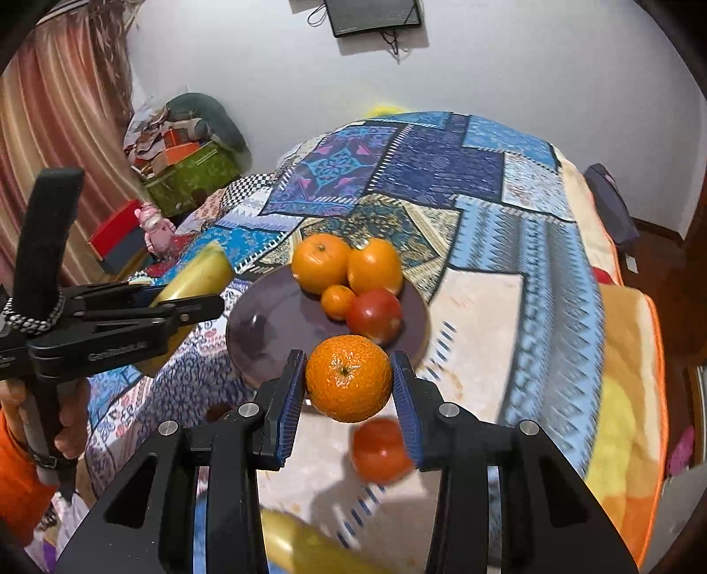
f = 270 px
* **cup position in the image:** Not found.
* **the small round orange mandarin at pixel column 349, row 383 depth value:** 10.0 cm.
* **front-most of the point at column 560, row 292, the dark purple plate:** The point at column 560, row 292.
